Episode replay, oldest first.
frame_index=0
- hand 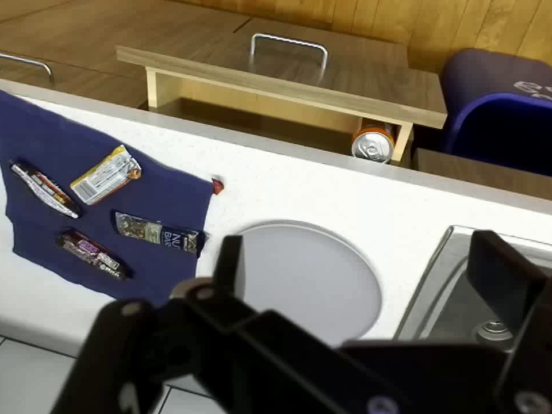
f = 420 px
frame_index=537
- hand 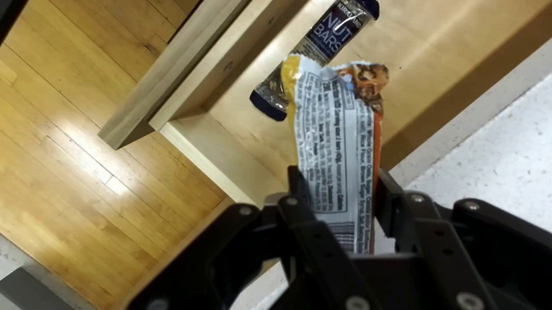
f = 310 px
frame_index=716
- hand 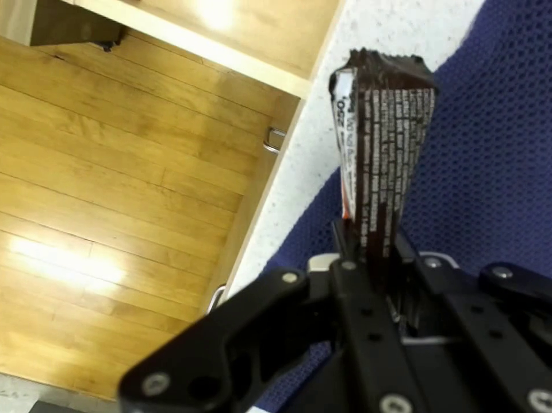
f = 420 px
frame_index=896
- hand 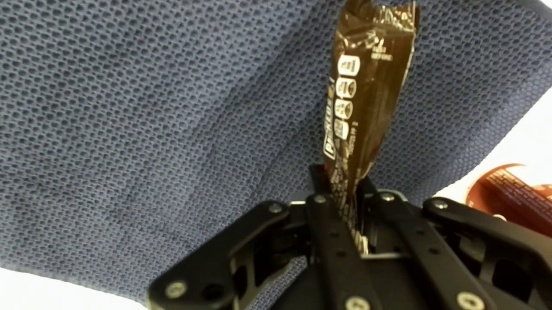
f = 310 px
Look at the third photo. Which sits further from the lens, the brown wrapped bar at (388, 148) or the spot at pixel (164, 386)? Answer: brown wrapped bar at (388, 148)
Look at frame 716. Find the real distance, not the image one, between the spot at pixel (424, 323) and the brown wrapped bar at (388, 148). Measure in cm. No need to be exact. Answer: 5
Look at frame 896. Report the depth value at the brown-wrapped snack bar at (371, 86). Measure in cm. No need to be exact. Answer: 11
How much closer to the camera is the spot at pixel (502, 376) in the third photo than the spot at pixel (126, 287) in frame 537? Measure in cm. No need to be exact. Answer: 127
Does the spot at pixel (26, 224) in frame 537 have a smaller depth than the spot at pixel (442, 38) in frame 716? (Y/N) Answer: N.
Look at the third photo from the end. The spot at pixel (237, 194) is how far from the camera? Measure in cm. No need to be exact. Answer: 29
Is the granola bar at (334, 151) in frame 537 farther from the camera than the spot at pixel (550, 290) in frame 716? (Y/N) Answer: Y.
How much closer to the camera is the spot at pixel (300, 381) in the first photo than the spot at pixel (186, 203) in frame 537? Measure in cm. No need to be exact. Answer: 113
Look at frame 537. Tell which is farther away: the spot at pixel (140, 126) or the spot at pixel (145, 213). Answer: spot at pixel (145, 213)
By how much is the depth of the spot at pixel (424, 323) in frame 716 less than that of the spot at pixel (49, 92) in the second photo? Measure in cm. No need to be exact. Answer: 101
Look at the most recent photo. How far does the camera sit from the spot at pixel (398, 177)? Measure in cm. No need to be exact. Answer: 23
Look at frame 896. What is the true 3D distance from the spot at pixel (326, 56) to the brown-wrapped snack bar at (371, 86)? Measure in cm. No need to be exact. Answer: 8
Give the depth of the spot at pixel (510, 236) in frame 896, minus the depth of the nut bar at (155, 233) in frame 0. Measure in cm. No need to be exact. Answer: -55
